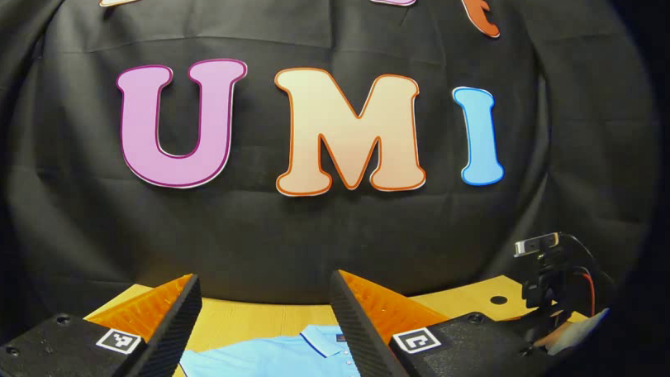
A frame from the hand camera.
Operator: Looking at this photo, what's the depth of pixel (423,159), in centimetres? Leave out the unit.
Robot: 58.0
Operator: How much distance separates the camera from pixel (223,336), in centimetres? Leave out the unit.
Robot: 40.6
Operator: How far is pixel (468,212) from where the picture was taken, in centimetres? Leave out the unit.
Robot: 60.8
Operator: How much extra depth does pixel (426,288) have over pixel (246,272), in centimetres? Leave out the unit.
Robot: 10.8
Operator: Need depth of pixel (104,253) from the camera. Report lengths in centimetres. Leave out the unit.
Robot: 45.2
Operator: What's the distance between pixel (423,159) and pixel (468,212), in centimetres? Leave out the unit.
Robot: 20.2
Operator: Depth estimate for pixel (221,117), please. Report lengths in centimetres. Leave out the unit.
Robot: 46.9
